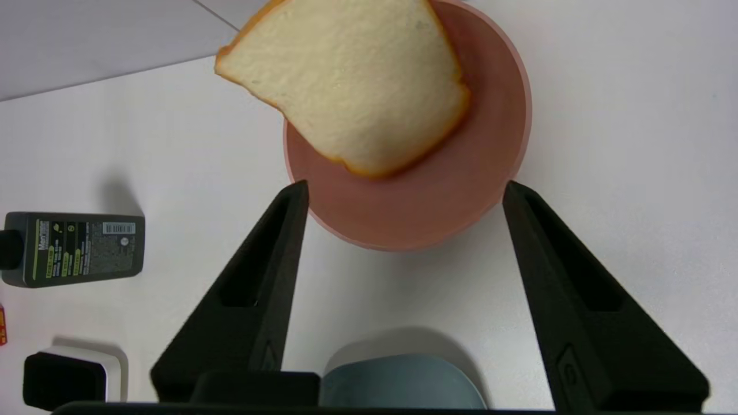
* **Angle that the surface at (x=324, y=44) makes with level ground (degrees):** 49°
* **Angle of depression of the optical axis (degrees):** 67°
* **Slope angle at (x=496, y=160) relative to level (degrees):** 55°
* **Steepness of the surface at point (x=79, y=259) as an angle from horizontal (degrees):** 89°
